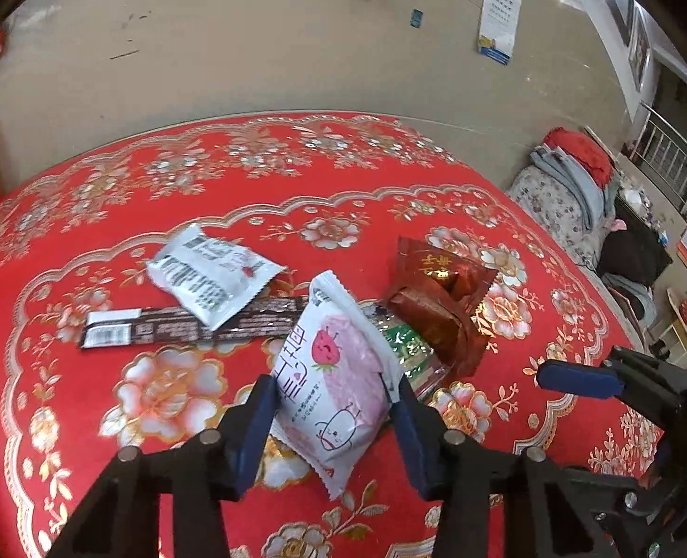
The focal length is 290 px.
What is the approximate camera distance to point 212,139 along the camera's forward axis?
0.339m

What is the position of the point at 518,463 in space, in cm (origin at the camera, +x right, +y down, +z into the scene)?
(5.3, 5.3, 6.1)

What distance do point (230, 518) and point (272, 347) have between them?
3.71 inches

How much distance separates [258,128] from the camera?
1.266 feet

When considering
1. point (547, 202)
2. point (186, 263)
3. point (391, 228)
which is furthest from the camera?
point (547, 202)

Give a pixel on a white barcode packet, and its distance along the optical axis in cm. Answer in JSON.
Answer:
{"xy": [208, 275], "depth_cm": 15.1}

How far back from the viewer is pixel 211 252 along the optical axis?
167 mm

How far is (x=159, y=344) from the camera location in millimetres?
136

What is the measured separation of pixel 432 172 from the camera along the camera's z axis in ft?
1.224

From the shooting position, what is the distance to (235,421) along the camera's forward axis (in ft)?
0.262

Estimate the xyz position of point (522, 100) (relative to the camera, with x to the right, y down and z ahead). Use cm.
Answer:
(64.5, -66.1, 74.0)

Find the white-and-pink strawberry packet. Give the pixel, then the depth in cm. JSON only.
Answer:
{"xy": [335, 374], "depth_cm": 10.6}

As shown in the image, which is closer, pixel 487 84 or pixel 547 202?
pixel 487 84

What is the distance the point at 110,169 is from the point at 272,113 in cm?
29.7

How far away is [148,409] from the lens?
0.359ft

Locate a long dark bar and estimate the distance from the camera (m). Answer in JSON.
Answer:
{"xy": [185, 329], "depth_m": 0.137}

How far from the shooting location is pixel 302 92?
1.547ft

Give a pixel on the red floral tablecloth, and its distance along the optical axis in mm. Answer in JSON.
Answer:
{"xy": [194, 172], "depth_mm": 269}

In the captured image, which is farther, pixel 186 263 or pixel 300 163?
pixel 300 163

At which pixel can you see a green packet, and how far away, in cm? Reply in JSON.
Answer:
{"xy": [403, 343], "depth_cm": 14.1}

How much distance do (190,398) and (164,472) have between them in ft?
0.231

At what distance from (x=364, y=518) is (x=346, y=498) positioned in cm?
1.4
